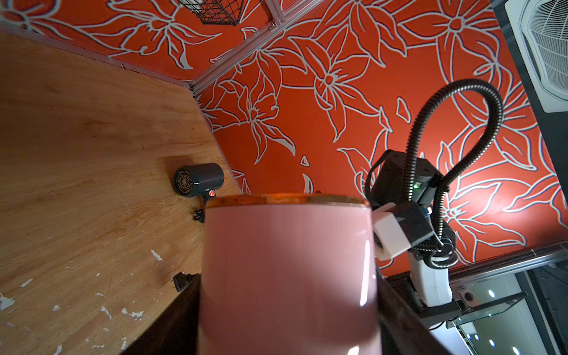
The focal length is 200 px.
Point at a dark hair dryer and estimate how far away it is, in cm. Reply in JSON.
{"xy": [198, 179], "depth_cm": 47.7}
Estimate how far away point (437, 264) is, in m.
0.296
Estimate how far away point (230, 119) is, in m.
0.791
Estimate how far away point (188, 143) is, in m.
0.594
